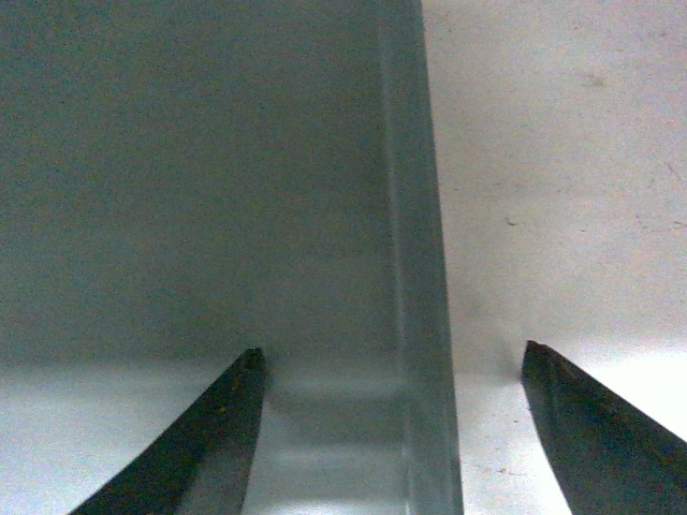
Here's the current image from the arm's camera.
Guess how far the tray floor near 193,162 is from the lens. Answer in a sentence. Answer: The camera sees the tray floor near 193,162 at a depth of 0.112 metres.
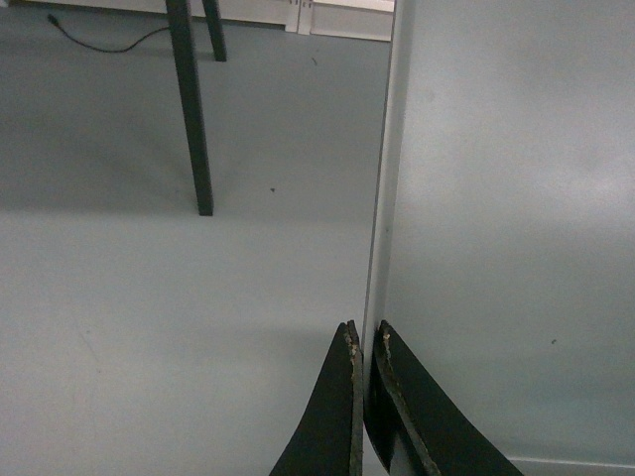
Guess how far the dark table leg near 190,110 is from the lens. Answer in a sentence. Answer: The camera sees the dark table leg near 190,110 at a depth of 0.811 metres.
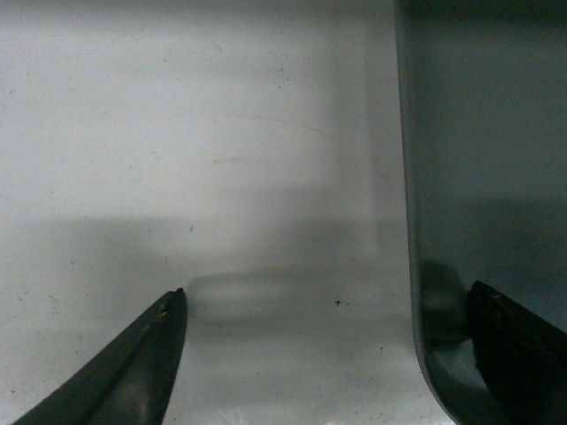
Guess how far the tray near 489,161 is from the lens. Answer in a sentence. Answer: The camera sees the tray near 489,161 at a depth of 0.110 metres.
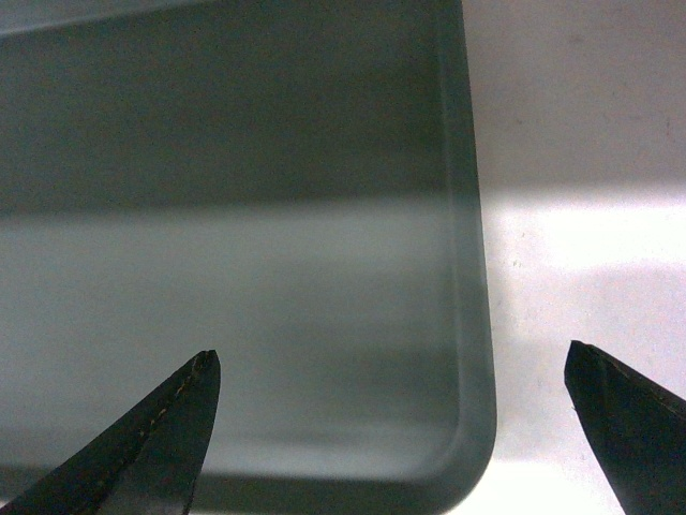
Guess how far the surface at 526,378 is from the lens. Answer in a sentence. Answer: The camera sees the surface at 526,378 at a depth of 0.143 metres.
